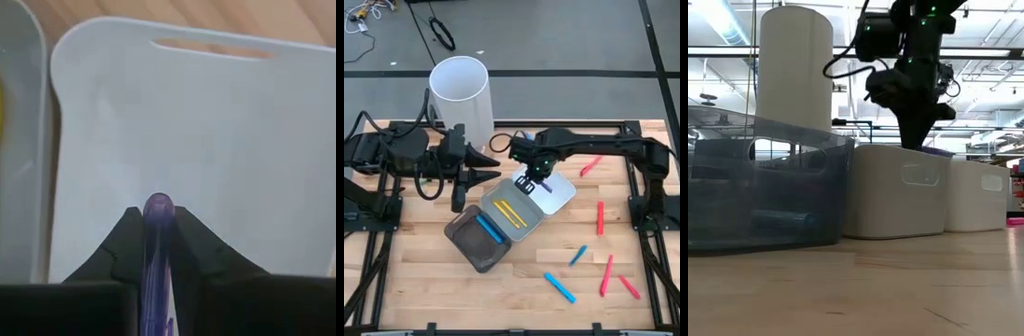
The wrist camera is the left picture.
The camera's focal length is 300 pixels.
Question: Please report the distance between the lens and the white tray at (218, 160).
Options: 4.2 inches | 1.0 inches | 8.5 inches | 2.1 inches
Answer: 8.5 inches

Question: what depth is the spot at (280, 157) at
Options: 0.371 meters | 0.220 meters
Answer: 0.220 meters

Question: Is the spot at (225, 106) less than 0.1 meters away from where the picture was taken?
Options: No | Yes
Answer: No

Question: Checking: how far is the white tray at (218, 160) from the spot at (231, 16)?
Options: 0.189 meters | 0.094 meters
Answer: 0.094 meters

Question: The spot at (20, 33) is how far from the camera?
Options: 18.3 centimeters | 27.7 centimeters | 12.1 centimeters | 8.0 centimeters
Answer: 18.3 centimeters

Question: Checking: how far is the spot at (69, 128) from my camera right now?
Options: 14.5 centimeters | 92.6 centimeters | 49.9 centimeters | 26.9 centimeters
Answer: 14.5 centimeters

